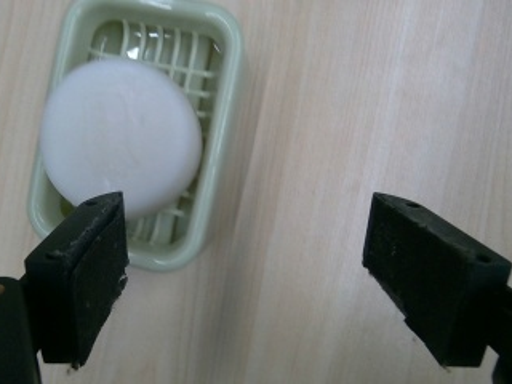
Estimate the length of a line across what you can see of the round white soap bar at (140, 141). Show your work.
Real size ~ 6.5 cm
Edges: (43, 116), (199, 157)
Size in the image = sqrt((199 - 43)**2 + (157 - 116)**2) = 161 px
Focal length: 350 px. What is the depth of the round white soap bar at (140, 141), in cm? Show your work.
Depth = focal length * real size / size in the image = 350 * 6.5 / 161 = 14.1 cm
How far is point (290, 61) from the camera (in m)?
0.18
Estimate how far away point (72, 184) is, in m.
0.14
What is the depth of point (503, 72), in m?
0.17
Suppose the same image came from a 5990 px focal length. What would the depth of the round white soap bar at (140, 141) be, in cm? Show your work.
Depth = focal length * real size / size in the image = 5990 * 6.5 / 161 = 241.8 cm
